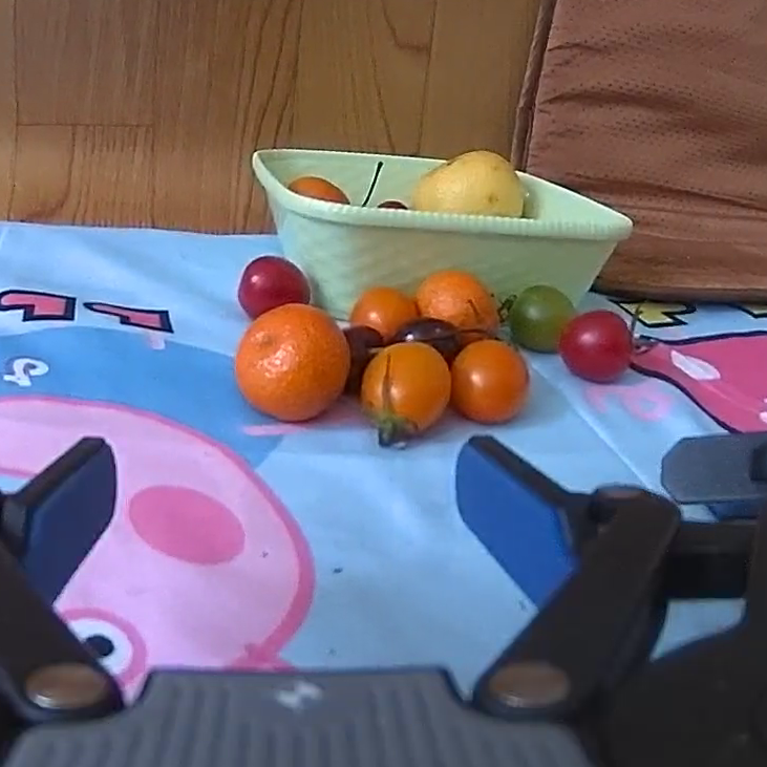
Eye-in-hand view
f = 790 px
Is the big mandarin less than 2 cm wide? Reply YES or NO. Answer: NO.
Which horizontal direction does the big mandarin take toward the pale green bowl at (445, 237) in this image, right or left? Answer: Right.
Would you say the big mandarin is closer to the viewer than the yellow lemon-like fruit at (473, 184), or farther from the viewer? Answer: Closer.
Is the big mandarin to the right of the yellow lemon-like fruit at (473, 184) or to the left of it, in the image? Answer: Left.
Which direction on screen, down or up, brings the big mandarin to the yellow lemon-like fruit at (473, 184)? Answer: Up.
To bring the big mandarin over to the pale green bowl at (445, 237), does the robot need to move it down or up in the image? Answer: Up.
